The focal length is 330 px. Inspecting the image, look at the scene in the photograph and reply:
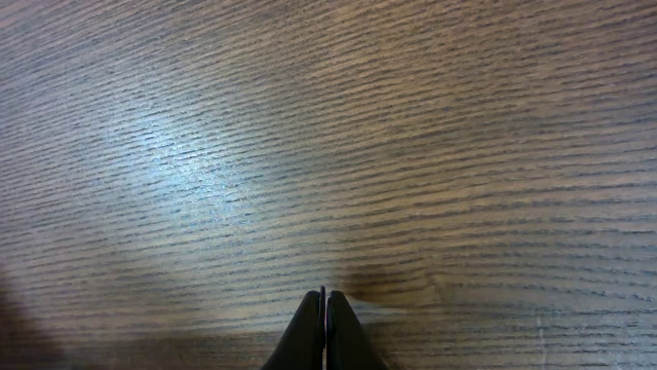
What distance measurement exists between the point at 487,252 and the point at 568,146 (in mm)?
35

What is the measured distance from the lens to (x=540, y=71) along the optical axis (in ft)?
0.285

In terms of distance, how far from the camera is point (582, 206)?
0.087m

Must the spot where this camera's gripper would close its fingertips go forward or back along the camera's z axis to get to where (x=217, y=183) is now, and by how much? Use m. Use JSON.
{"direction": "forward", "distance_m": 0.020}

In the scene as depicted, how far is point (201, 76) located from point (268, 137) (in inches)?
1.27

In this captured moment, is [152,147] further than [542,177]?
Yes

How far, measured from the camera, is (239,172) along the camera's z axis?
112 mm

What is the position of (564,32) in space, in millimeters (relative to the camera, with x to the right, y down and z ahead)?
(61, -39, 84)

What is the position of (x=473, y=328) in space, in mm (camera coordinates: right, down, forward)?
(43, 42, 96)

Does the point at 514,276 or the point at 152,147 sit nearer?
the point at 514,276

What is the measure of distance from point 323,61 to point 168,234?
3.24 inches

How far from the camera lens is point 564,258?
8.9cm

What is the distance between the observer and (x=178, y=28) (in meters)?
0.114

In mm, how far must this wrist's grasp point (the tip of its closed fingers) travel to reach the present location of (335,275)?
13

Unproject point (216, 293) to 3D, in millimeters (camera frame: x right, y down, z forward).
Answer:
(-39, 39, 118)

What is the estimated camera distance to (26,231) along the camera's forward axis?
141 mm

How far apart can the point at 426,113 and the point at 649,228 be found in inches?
2.46

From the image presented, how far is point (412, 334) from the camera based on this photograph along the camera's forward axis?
101 millimetres

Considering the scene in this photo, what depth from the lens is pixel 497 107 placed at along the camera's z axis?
0.090 metres

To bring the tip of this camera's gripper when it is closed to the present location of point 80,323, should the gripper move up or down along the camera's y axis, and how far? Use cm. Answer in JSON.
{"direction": "down", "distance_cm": 2.3}

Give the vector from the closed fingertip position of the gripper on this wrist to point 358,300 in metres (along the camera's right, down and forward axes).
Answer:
(0.011, 0.002, 0.010)

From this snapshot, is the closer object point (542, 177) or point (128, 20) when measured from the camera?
point (542, 177)

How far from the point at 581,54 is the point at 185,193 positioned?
0.125m

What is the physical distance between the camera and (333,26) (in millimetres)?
100

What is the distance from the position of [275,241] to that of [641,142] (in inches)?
4.07
